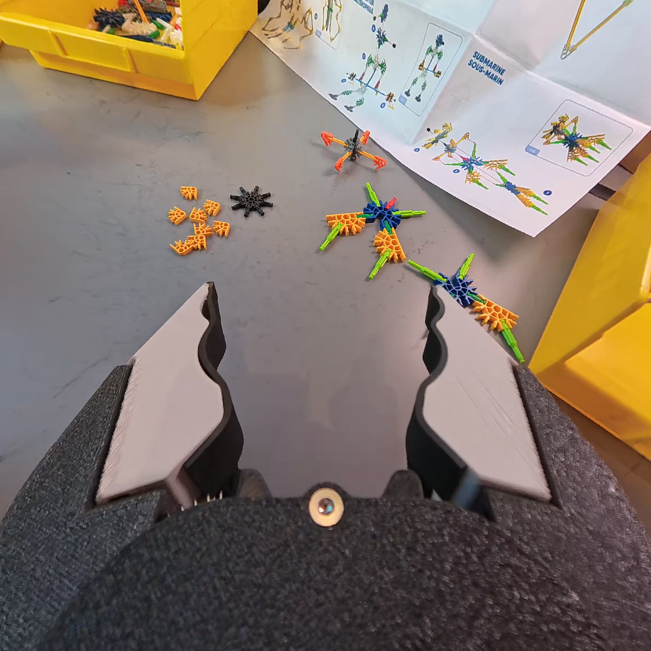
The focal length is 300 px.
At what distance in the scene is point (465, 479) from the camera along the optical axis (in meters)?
0.062

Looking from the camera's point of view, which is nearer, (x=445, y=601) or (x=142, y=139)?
(x=445, y=601)

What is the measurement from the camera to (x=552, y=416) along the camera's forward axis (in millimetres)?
74

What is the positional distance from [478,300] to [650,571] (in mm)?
232

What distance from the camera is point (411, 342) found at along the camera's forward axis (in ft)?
0.783

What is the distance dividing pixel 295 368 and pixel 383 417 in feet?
0.230

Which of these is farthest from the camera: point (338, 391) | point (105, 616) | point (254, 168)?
point (254, 168)

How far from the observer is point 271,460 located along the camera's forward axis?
19.0cm

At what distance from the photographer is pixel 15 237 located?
0.239 m

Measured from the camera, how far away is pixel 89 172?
0.280 metres

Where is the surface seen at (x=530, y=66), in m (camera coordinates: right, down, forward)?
(0.203, -0.256, 0.288)

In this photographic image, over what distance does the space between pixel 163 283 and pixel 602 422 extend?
32.5 centimetres

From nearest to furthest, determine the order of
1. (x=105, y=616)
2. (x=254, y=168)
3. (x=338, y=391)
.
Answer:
(x=105, y=616) → (x=338, y=391) → (x=254, y=168)

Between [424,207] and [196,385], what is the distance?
11.97 inches

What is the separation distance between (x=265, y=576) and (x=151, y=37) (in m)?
0.590

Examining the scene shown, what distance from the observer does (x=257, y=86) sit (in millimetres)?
382

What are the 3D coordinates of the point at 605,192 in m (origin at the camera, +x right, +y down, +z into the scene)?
(0.345, -0.165, 0.363)

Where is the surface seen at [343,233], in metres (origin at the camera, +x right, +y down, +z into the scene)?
(0.017, -0.088, 0.283)

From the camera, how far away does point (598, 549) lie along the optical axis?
0.052 m

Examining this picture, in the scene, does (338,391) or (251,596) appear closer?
(251,596)

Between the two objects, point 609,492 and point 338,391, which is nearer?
point 609,492

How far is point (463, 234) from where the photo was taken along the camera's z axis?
30.1cm

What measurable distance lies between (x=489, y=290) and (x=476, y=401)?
23.0cm
